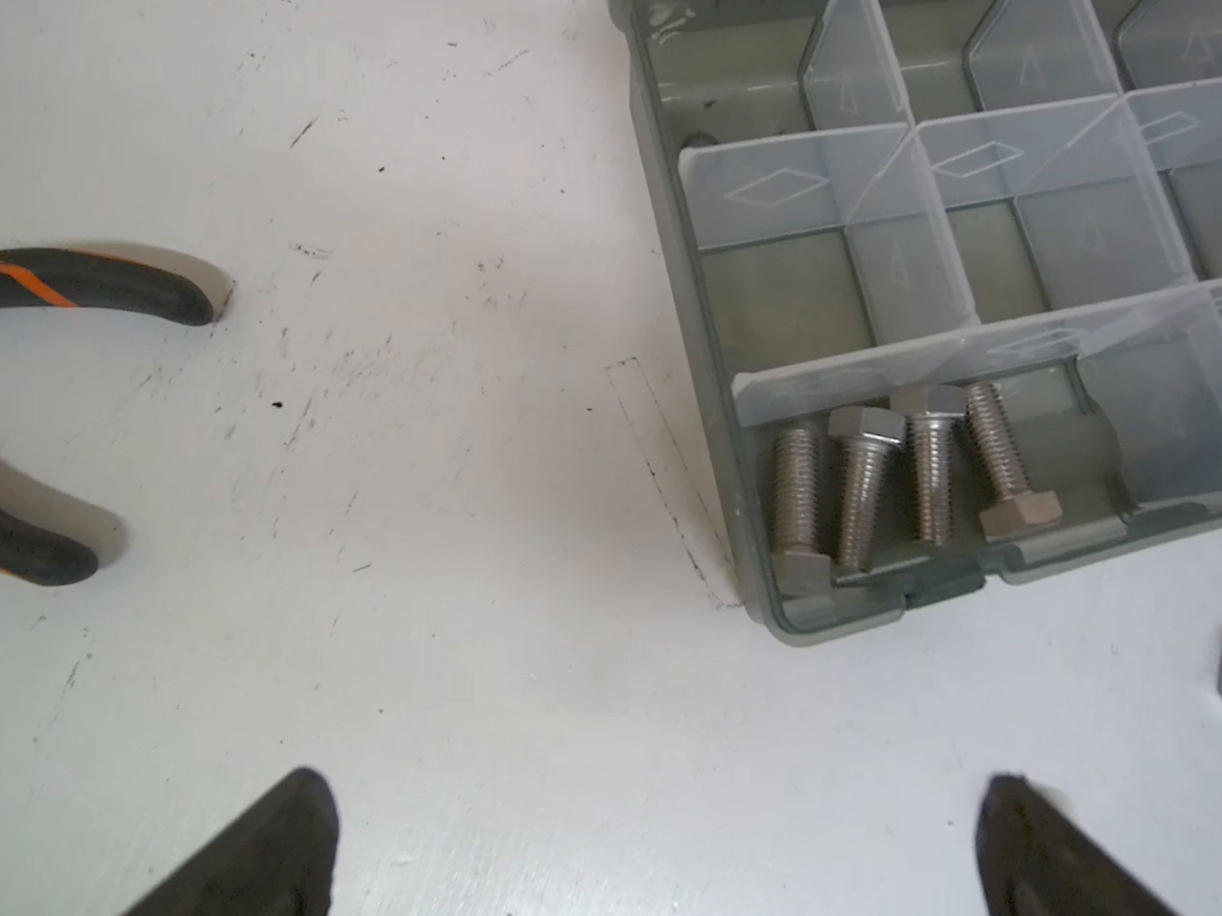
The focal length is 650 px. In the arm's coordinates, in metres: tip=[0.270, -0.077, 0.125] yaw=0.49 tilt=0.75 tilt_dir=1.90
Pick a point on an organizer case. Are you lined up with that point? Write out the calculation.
Organizer case: at (835, 615)
Spot straight below the gripper: (604, 715)
Error right in the picture ≈ 0.057 m
Error up in the picture ≈ 0.028 m
Picture right, in the arm's axes = (cos(yaw), sin(yaw)) = (cos(0.49), sin(0.49)) = (0.882, 0.471)
Picture up, in the arm's axes = (-sin(yaw), cos(yaw)) = (-0.471, 0.882)
Move = error right · picture right + error up · picture up = 0.057 · (0.882, 0.471) + 0.028 · (-0.471, 0.882) = (0.037, 0.052) m
Target = tip + move = (0.270, -0.077) + (0.037, 0.052) = (0.307, -0.025) m
Length of the move = √(0.037² + 0.052²) = 0.064 m
Lined up (within 0.02 m)? 0.064 ≥ 0.02, so no
